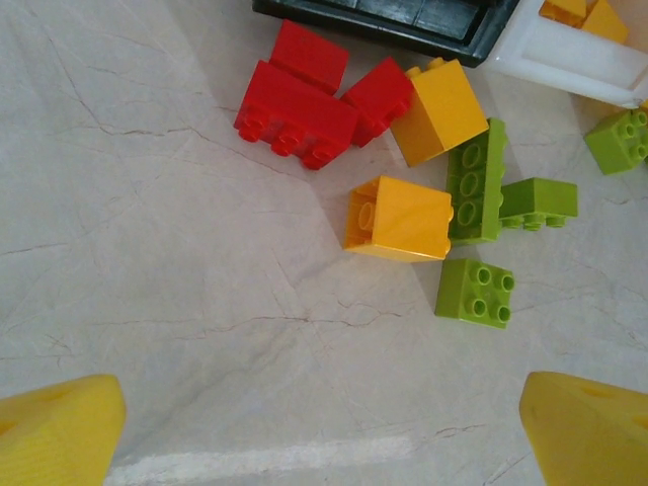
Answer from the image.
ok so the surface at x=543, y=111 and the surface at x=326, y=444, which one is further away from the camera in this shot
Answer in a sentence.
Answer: The farther one is the surface at x=543, y=111.
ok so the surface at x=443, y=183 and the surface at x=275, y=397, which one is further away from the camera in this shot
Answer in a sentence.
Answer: The farther one is the surface at x=443, y=183.
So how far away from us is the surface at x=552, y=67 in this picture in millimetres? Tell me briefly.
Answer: 213 mm or so.
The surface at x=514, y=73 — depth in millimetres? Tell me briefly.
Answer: 212 mm or so.
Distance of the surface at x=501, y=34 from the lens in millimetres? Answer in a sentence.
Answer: I'd estimate 196 mm.
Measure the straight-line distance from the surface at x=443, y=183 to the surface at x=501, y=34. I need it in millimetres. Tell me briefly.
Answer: About 78 mm.
